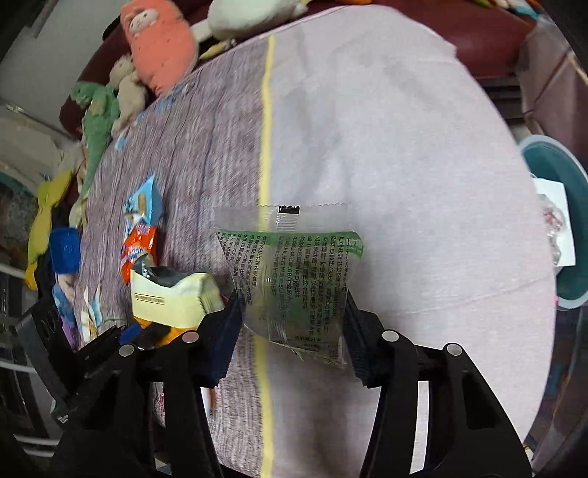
What's the depth to the spot at [276, 379]? Roughly is fine. Use a full sentence. Answer: The depth at the spot at [276, 379] is 16 centimetres.
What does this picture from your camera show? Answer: It shows a black gripper holding a clear printed plastic packet above a cloth-covered surface, with wrappers and soft toys around it.
Is the spot at [234, 393] more in the foreground than the spot at [292, 114]? Answer: yes
Give me the range from the camera to the point at pixel [143, 200]. Roughly is fine. Use a full sentence. Answer: Along the camera's viewing axis, the point at pixel [143, 200] is 23 centimetres out.
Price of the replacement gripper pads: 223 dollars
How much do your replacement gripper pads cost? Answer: 223 dollars
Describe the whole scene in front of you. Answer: Your black gripper is holding a clear plastic packet with green and dark print over a surface covered in pale and striped grey cloth with a yellow stripe. Several colourful wrappers and packets lie on the left, and soft toys are lined up along the far edge. A teal round container with something white in it is on the right.
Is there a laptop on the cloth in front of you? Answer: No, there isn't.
